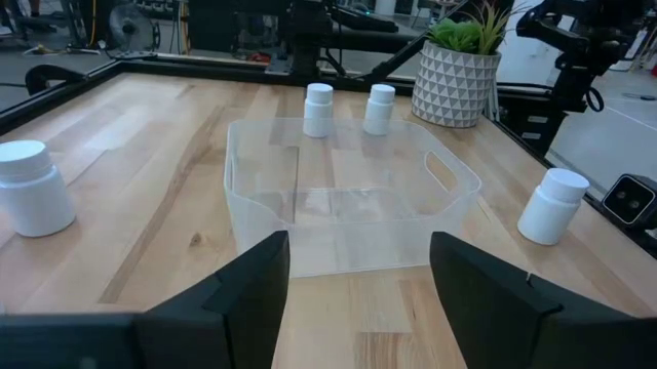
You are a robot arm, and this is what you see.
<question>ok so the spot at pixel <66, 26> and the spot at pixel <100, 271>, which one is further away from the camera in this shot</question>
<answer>the spot at pixel <66, 26></answer>
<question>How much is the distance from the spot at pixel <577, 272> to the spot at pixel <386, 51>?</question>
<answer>0.858 meters</answer>
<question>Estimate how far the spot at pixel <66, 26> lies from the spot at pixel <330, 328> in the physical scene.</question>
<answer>4.450 meters</answer>
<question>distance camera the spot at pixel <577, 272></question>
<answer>0.303 meters</answer>
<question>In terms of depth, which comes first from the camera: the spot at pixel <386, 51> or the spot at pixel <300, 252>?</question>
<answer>the spot at pixel <300, 252></answer>
